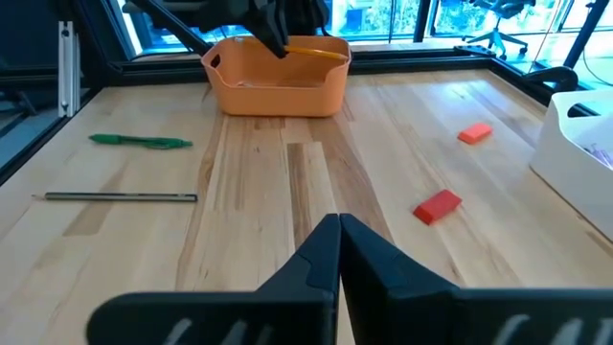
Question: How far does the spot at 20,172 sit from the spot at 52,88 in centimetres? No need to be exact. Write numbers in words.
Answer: twenty-five centimetres

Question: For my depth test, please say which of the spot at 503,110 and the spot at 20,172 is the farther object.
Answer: the spot at 503,110

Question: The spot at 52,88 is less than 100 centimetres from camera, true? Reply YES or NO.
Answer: YES

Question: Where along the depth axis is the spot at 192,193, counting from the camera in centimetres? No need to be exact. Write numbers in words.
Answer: thirty-three centimetres

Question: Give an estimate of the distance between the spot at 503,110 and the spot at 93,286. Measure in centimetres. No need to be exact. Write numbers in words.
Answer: fifty-five centimetres

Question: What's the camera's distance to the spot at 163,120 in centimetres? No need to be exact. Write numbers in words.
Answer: forty-five centimetres

